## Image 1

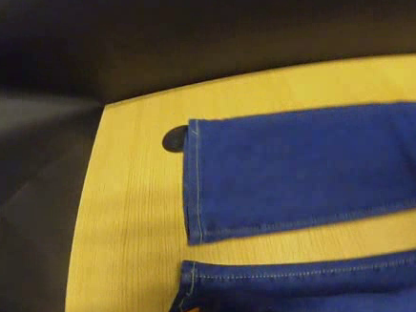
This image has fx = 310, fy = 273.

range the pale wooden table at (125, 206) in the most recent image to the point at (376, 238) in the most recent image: 0.281 meters
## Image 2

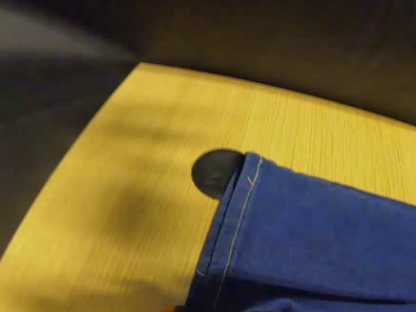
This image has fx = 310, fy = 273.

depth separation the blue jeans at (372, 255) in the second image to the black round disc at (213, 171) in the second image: 0.063 meters
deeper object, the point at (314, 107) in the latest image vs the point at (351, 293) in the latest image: the point at (314, 107) in the latest image
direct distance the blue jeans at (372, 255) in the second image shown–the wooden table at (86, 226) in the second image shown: 0.233 meters
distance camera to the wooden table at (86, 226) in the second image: 0.227 meters
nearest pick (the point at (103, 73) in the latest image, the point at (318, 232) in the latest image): the point at (318, 232) in the latest image
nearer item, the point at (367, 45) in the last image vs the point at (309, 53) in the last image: the point at (367, 45) in the last image
